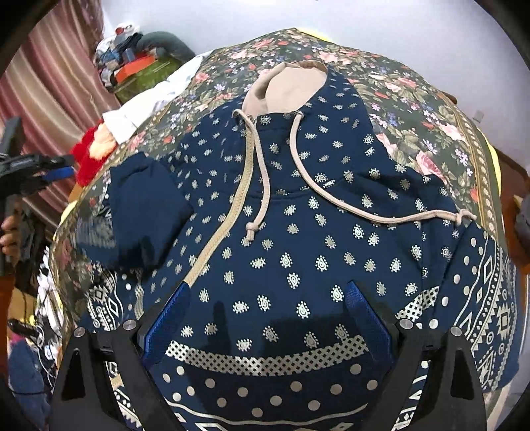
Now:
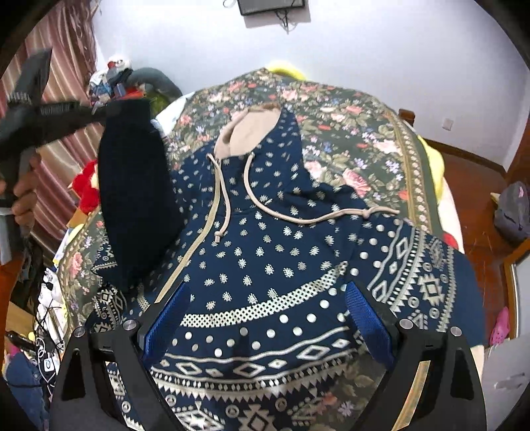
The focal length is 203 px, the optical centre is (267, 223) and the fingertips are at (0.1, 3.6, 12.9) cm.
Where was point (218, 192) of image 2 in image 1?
[251, 163]
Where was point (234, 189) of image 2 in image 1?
[275, 159]
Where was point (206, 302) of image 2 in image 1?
[238, 339]
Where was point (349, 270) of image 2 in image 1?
[440, 299]
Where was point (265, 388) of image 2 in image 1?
out of view
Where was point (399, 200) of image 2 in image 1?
[471, 201]
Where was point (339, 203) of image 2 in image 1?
[423, 199]
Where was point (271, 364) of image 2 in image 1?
[332, 427]
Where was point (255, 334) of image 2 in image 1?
[314, 390]
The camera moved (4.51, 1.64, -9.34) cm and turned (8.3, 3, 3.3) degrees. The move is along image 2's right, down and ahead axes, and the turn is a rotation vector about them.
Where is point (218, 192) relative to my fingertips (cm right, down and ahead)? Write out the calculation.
Same point in image 1: (251, 163)
Lens distortion: small
Without the rotation = (251, 163) rotated by (-8.3, -3, -3.3) degrees = (238, 195)
Disparity in x = 238 − 218 = 20 px
Pixels from centre = 238 − 267 = -29 px
Depth = (focal length × move right − pixels from centre × move ahead) / disparity = (203 × 4.51 − (-29) × (-9.34)) / 20 = (915.53 − 270.86) / 20 = 644.67 / 20 = 32.2 cm
Right of the camera ≈ -7.9 cm
Down from the camera ≈ -5.0 cm
Offset = (right, down, depth) − fingertips = (-7.9, -5.0, 32.2) − (0.1, 3.6, 12.9) = (-8.0, -8.6, 19.3) cm
Is that point where the fingertips would close? no
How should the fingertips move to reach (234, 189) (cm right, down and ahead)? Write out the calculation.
Same point in image 1: (275, 159)
Lens distortion: small
Without the rotation = (275, 159) rotated by (-8.3, -3, -3.3) degrees = (262, 190)
Disparity in x = 262 − 234 = 28 px
Pixels from centre = 262 − 267 = -5 px
Depth = (focal length × move right − pixels from centre × move ahead) / disparity = (203 × 4.51 − (-5) × (-9.34)) / 28 = (915.53 − 46.7) / 28 = 868.83 / 28 = 31.0 cm
Right of the camera = (x − centre x) × depth / focal length = (234 − 267) × 31.0 / 203 = -5.0 cm
Down from the camera = (y − centre y) × depth / focal length = (189 − 223) × 31.0 / 203 = -5.2 cm
Offset = (right, down, depth) − fingertips = (-5.0, -5.2, 31.0) − (0.1, 3.6, 12.9) = (-5.1, -8.8, 18.1) cm
Is that point where the fingertips would close? no
